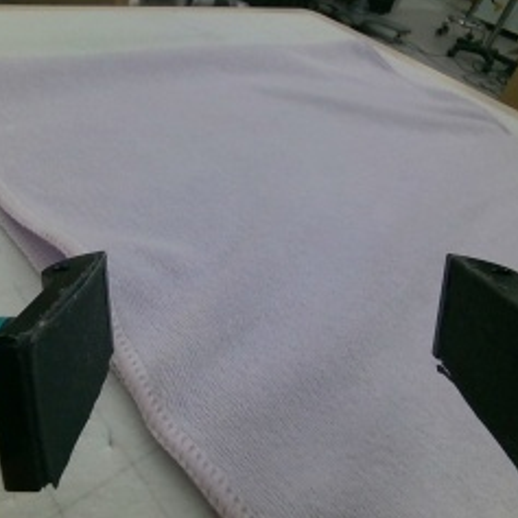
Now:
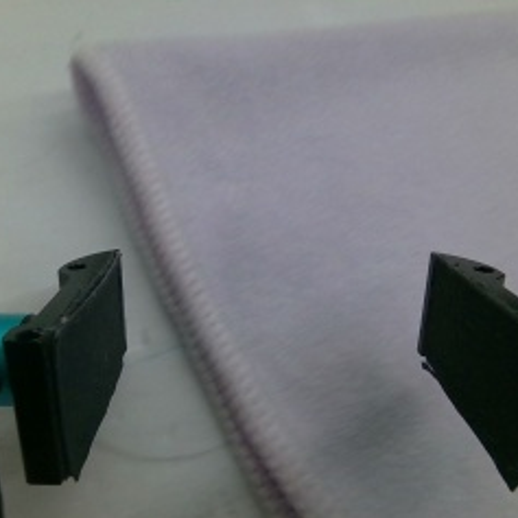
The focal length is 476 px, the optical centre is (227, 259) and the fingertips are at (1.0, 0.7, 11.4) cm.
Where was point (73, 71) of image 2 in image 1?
out of view
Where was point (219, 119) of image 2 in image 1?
[17, 113]
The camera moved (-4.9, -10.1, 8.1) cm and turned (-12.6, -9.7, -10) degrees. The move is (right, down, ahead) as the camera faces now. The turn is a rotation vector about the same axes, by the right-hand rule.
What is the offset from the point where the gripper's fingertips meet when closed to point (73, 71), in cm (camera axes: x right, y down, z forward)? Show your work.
In image 1: out of view, so can't triangulate
Estimated depth ~ 15.0 cm
Right of the camera = (x - centre x) * depth / focal length = (73 - 227) * 15.0 / 476 = -4.9 cm
Down from the camera = (y - centre y) * depth / focal length = (71 - 259) * 15.0 / 476 = -5.9 cm
From the fingertips = (right, down, depth) - fingertips = (-4.9, -5.9, 15.0) - (1.0, 0.7, 11.4) = (-5.9, -6.6, 3.6) cm
Would closing now pinch that exact spot? no
